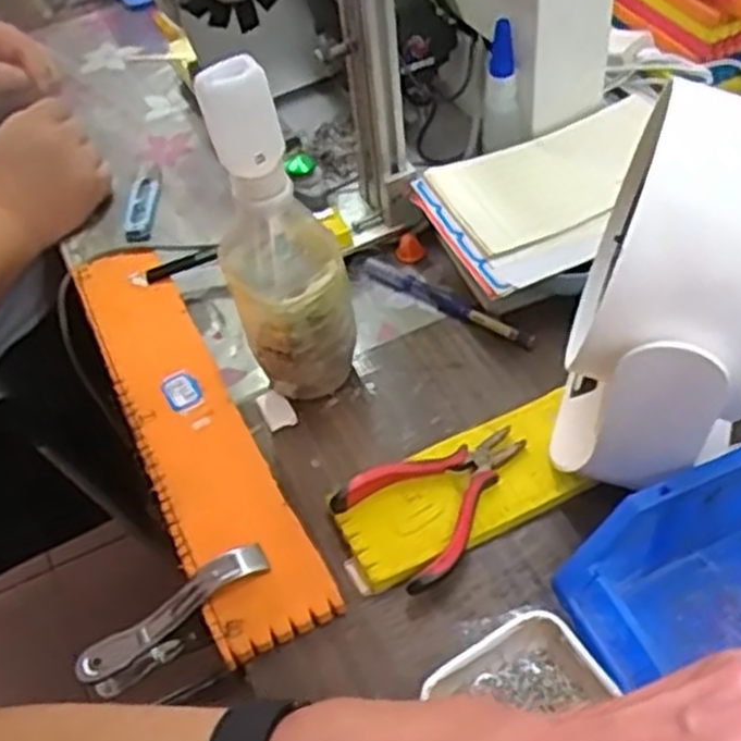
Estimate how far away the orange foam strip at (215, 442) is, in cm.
55.8
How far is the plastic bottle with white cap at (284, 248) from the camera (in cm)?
50.3
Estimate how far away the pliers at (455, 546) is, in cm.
49.3
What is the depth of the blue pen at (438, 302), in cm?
61.6
